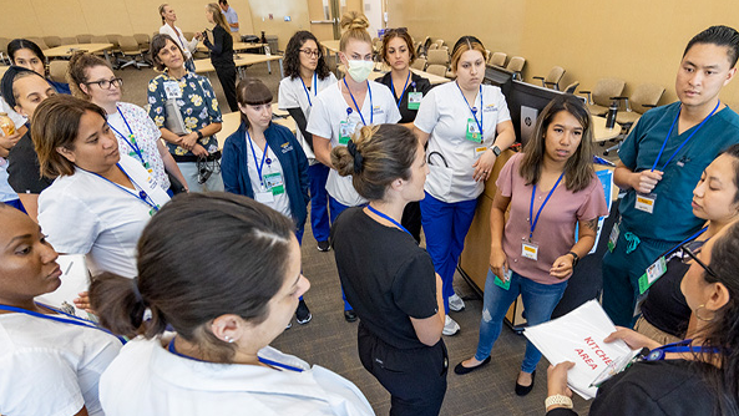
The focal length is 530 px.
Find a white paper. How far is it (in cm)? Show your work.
Location: (582, 346)
Edges: (542, 323), (618, 371)
Size in the image = √((618 − 542)² + (371 − 323)²) = 90 px
True size ≈ 24.7 cm
Depth = focal length × true size ÷ size in the image = 530 × 24.7 ÷ 90 = 145.5 cm
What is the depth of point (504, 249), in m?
2.252
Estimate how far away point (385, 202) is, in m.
1.518
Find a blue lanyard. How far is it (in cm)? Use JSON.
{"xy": [41, 315], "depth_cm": 119.3}
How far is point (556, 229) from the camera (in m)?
2.022
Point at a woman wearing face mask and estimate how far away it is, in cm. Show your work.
Location: (349, 115)
Edges: (347, 321), (359, 13)
Size in the image = √((359 − 347)² + (321 − 13)²) = 308 px
True size ≈ 160.0 cm
Depth = focal length × true size ÷ size in the image = 530 × 160.0 ÷ 308 = 275.3 cm
